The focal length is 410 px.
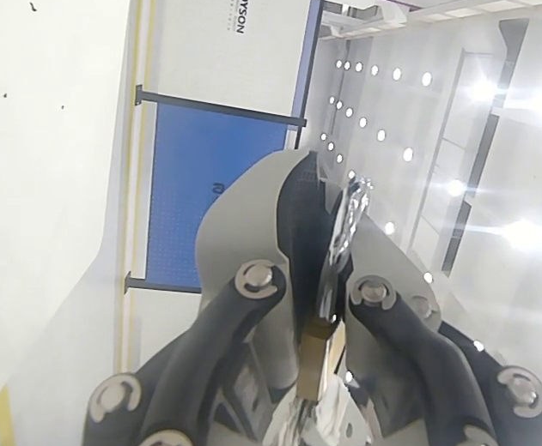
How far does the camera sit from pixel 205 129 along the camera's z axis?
313.3cm

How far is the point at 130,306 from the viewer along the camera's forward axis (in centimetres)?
371.5

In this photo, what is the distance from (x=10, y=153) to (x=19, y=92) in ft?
0.149

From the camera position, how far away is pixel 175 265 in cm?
359.7

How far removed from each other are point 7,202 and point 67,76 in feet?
0.433

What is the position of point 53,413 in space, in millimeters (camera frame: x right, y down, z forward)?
(-1209, 1066, 2506)

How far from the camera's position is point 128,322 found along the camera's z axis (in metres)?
3.775

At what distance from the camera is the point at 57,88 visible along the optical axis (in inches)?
14.82

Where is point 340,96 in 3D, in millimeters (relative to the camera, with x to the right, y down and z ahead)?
(1811, -3335, 10525)

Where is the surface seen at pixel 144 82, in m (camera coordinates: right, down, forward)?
(-0.898, -1.002, 3.011)

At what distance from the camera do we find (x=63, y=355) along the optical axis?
2.545 m

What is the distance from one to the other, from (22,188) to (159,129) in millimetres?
2939

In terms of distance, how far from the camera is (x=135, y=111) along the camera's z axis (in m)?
3.084

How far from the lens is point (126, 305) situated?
3718 mm

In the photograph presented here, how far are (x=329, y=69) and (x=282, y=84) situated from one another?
7.974 m

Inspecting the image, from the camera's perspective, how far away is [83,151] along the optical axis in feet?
1.577
